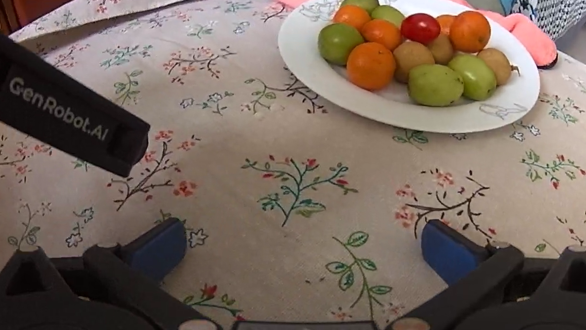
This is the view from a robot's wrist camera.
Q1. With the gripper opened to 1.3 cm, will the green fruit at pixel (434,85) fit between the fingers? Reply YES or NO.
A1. NO

